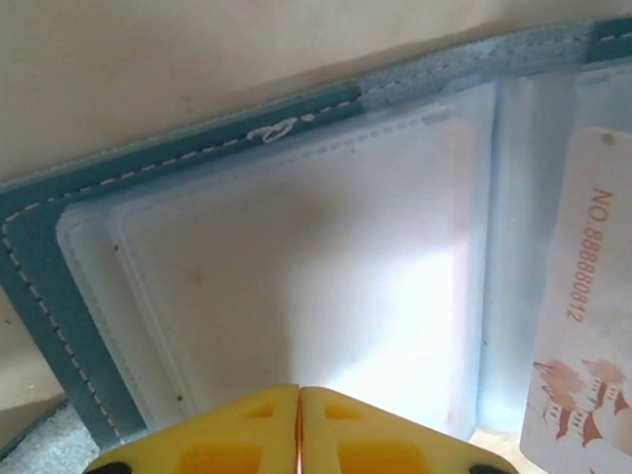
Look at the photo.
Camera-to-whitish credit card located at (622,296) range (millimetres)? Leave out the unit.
84
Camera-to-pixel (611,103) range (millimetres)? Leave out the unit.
86
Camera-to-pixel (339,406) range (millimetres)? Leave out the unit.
82
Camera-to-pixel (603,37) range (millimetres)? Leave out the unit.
90
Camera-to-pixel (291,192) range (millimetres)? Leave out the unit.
80
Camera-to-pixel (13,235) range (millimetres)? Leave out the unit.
70
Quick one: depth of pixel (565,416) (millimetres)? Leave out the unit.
101
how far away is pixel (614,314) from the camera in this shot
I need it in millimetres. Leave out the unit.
86
